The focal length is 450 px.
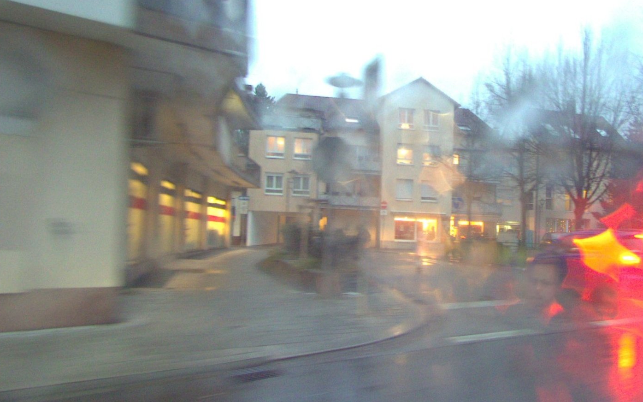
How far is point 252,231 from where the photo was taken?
1412 inches

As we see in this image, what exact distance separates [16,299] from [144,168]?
7615 millimetres

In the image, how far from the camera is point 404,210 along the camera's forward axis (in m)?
35.2

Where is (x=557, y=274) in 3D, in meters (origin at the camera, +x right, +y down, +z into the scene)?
(5.38, 1.60, 9.82)

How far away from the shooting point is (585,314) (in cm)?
728

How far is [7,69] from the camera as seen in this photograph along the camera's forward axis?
241 inches

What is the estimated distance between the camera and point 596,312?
729 cm

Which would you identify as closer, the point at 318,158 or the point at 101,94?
the point at 101,94

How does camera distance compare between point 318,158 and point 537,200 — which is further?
point 537,200

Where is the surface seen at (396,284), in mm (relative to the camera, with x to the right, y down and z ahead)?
(1809, 1926, 10740)

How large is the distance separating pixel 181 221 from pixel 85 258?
11.0 meters

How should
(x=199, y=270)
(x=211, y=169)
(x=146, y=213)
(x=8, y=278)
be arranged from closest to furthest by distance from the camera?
(x=8, y=278), (x=199, y=270), (x=146, y=213), (x=211, y=169)

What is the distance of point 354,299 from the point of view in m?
8.29

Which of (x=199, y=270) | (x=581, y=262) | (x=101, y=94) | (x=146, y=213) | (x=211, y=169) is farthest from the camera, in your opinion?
(x=211, y=169)

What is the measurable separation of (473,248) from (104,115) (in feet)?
51.9

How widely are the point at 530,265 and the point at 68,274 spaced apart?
957 centimetres

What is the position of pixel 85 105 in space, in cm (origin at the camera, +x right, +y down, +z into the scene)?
(-312, -121, 646)

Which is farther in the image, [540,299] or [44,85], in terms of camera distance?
[540,299]

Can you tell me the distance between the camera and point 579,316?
7162 mm

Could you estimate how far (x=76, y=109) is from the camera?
6.41m

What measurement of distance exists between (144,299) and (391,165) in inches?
1148

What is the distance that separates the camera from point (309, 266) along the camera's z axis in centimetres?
1024

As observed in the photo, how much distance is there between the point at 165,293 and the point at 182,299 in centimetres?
64
